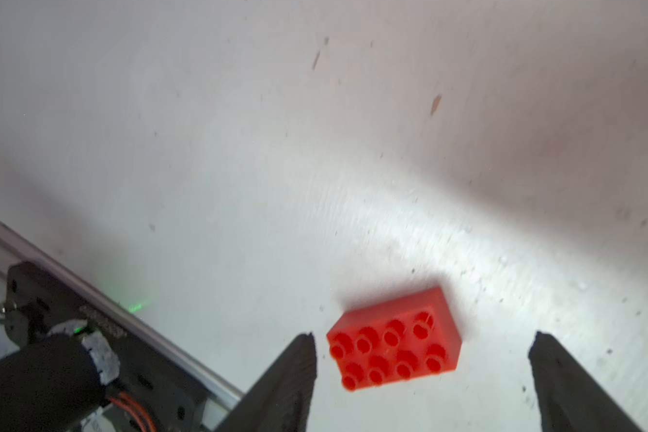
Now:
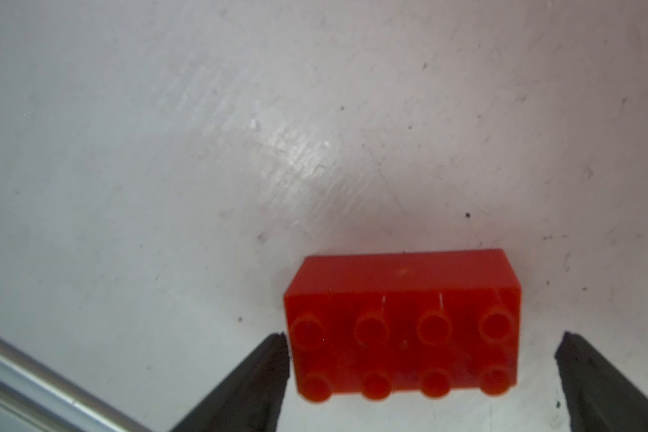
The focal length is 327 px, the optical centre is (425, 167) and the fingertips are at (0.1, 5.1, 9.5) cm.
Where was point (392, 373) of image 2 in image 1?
[381, 368]
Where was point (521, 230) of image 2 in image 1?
[446, 271]
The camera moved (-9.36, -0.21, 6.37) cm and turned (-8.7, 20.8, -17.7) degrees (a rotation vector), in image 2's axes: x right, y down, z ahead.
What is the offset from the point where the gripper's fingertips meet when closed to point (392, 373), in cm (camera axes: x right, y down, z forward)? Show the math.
In image 1: (381, 368)
Lens distortion: small
Corrected for the turn = (381, 368) rotated by (8.7, -20.8, 17.7) degrees = (199, 287)
Disparity in x = 199 − 392 = -193 px
Pixels from centre = 199 − 425 = -226 px
Depth = (focal length × move right − pixels from centre × move ahead) ÷ disparity = (327 × (-9.36) − (-226) × 6.37) ÷ (-193) = (-3060.72 − (-1439.62)) ÷ (-193) = -1621.1 ÷ (-193) = 8.4 cm
Right of the camera ≈ -0.8 cm
Down from the camera ≈ 4.9 cm
From the fingertips = (right, down, depth) − fingertips = (-0.8, 4.9, 8.4) − (0.1, 5.1, 9.5) = (-0.9, -0.2, -1.1) cm
Is that point where the fingertips would close? yes
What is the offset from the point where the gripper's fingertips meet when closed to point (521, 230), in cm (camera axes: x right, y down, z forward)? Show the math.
In image 1: (446, 271)
Lens distortion: small
Corrected for the turn = (446, 271) rotated by (8.7, -20.8, 17.7) degrees = (301, 206)
Disparity in x = 301 − 521 = -220 px
Pixels from centre = 301 − 425 = -124 px
Depth = (focal length × move right − pixels from centre × move ahead) ÷ disparity = (327 × (-9.36) − (-124) × 6.37) ÷ (-220) = (-3060.72 − (-789.88)) ÷ (-220) = -2270.84 ÷ (-220) = 10.3 cm
Right of the camera = (x − centre x) × depth ÷ focal length = (521 − 425) × 10.3 ÷ 327 = 3.0 cm
Down from the camera = (y − centre y) × depth ÷ focal length = (230 − 167) × 10.3 ÷ 327 = 2.0 cm
From the fingertips = (right, down, depth) − fingertips = (3.0, 2.0, 10.3) − (0.1, 5.1, 9.5) = (2.9, -3.1, 0.8) cm
Is that point where the fingertips would close? no
